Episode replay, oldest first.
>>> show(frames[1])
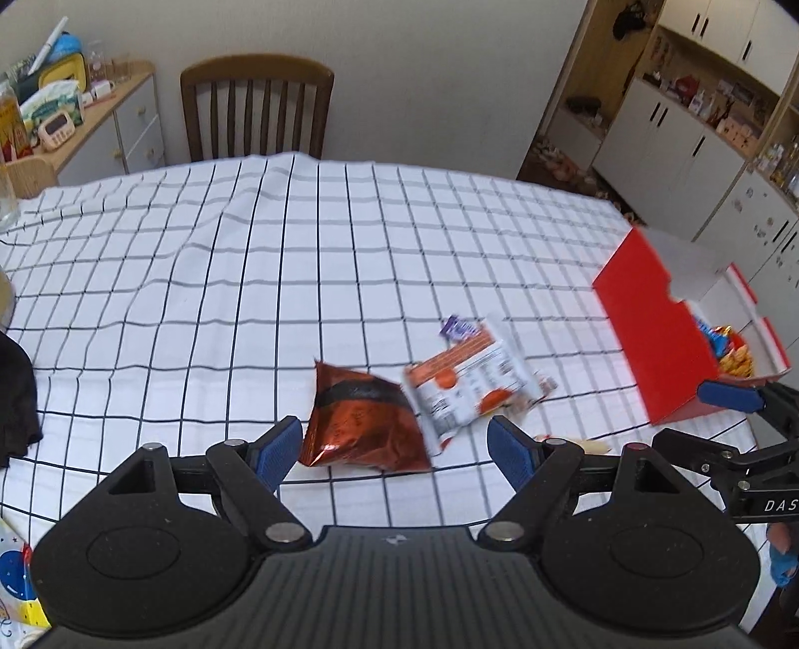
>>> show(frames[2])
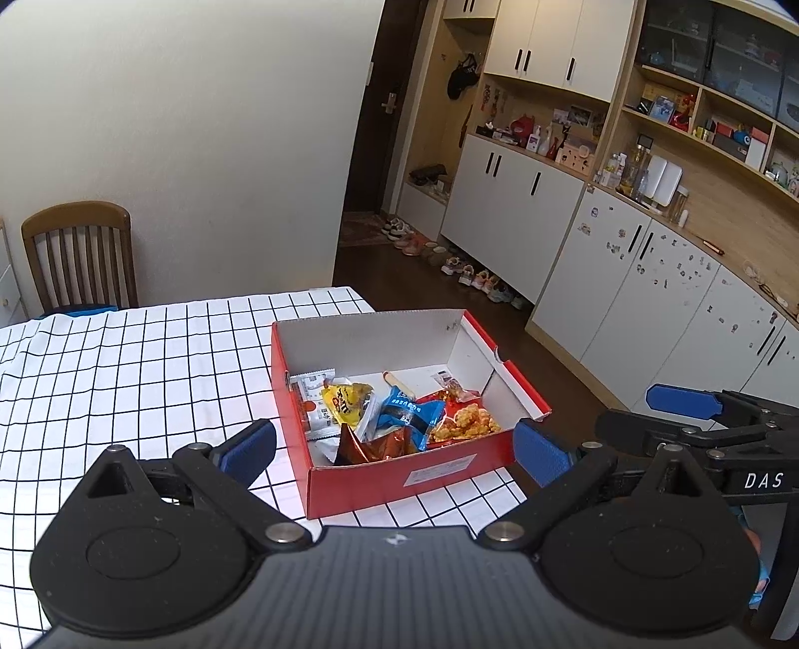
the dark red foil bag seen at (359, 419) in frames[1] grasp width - 7.1 centimetres.
